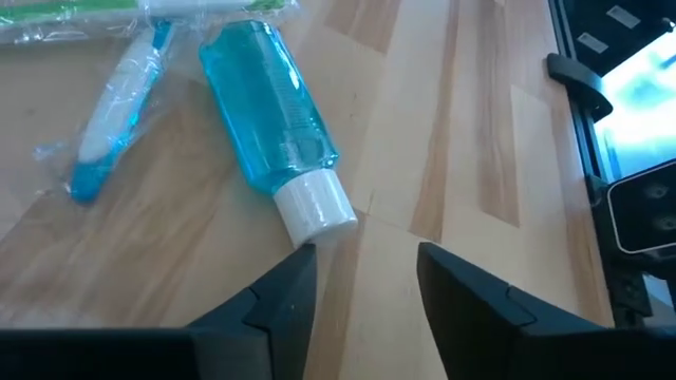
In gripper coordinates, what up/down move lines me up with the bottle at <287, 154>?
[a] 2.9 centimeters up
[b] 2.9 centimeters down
a
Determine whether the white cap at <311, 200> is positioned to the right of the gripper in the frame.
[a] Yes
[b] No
b
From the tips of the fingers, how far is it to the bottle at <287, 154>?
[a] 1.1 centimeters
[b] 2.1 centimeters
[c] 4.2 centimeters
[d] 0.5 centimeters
c
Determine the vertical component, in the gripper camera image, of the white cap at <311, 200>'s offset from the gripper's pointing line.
1.5 centimeters up
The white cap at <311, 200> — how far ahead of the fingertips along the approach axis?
0.7 centimeters
